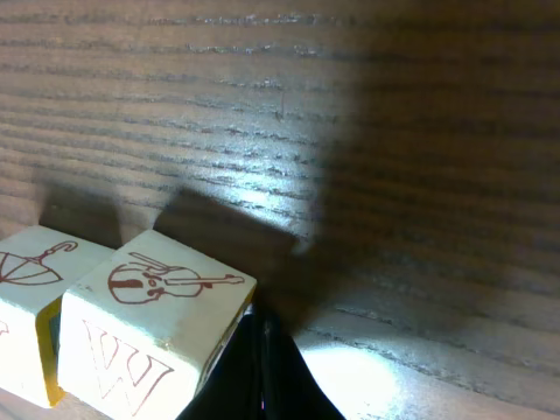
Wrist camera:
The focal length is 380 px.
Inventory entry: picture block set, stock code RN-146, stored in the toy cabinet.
For this image, determine the depth of the spot at pixel (383, 399). (in centimeters) Round it. Say it as you would aloud. -> Nine centimetres
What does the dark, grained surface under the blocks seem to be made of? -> Wood, or a wood-look material
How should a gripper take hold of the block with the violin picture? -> Gently, by two opposite side faces
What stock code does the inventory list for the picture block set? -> RN-146
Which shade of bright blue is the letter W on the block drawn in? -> The W isn't blue; it is outlined in reddish-brown.
Work out how far the violin block at (162, 327) is from the camera's viewpoint. (in centimeters) Round it. Say it as you would aloud. -> Seven centimetres
Depth to the spot at pixel (179, 139), please. (in centimeters) Round it. Say it as you would aloud. -> Eight centimetres
